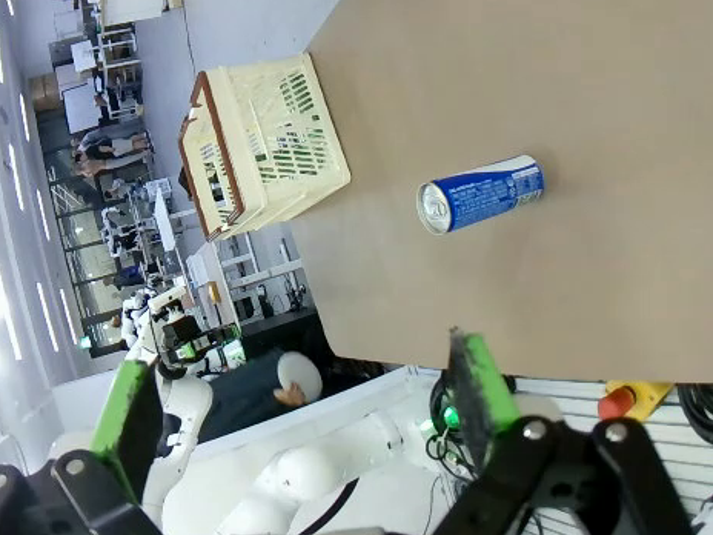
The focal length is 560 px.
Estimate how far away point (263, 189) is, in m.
0.897
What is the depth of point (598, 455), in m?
0.092
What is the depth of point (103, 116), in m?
5.400
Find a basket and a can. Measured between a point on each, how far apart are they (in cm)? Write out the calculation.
Basket: at (260, 148), depth ≈ 91.0 cm
Can: at (455, 202), depth ≈ 52.4 cm
Difference in the image plane ≈ 24.0 cm
Depth difference = 91.0 − 52.4 = 38.6 cm
Straight-line distance = √(difference in the image plane² + depth difference²) = √(24.0² + 38.6²) = 45.5 cm
